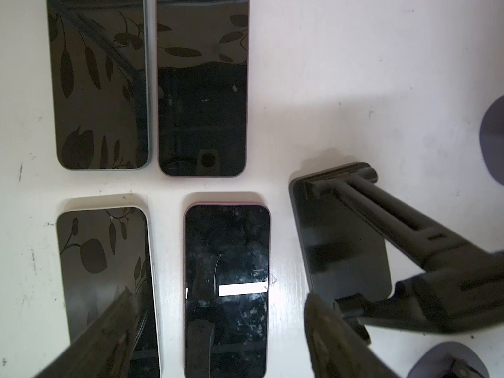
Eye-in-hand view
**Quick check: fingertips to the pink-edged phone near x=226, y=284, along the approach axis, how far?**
Approx. 6.5 centimeters

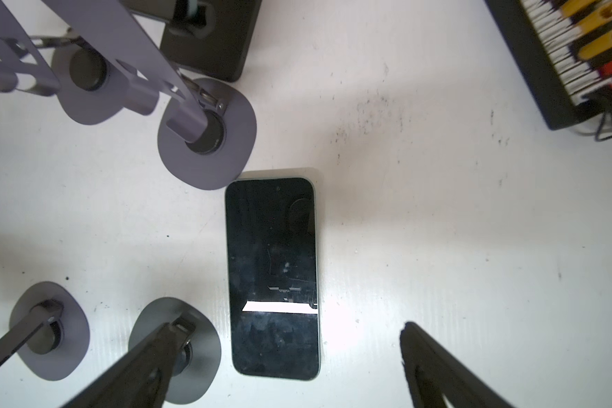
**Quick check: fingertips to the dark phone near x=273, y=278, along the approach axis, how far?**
Approx. 8.2 centimeters

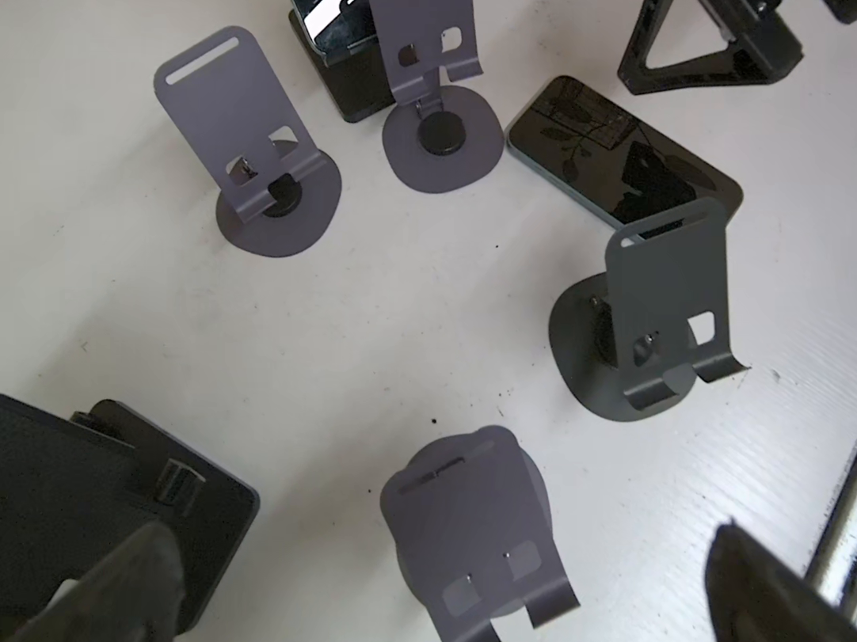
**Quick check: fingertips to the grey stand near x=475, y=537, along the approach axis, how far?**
Approx. 7.9 centimeters

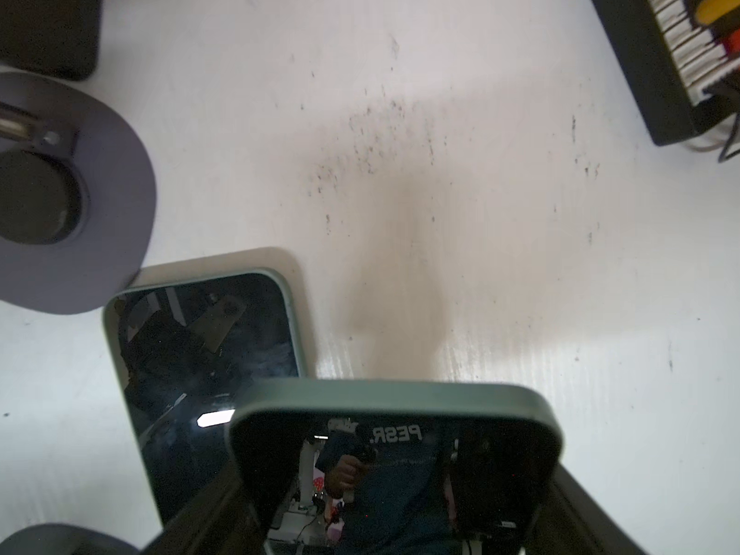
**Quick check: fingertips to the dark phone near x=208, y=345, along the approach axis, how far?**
Approx. 4.1 centimeters

